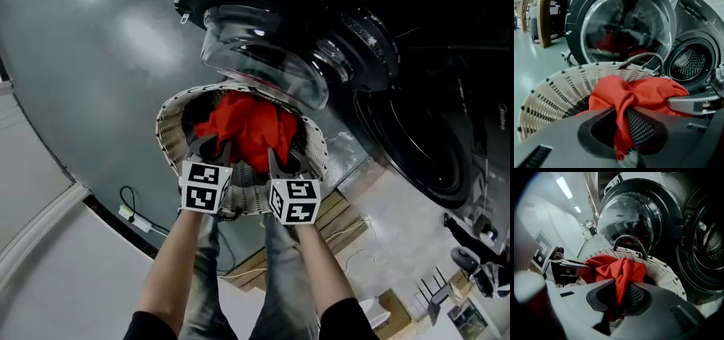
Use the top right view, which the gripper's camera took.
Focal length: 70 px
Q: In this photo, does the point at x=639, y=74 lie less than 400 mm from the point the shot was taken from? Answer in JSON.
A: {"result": true}
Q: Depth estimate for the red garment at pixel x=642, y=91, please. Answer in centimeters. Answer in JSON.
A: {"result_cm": 15.4}
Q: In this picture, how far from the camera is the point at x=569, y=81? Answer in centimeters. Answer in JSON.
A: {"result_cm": 15.3}
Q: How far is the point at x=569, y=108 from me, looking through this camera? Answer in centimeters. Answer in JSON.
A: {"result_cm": 20.4}
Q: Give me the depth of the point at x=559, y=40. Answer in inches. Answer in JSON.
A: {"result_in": 35.2}
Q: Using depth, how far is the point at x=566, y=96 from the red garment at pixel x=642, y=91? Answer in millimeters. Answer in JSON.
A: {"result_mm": 198}
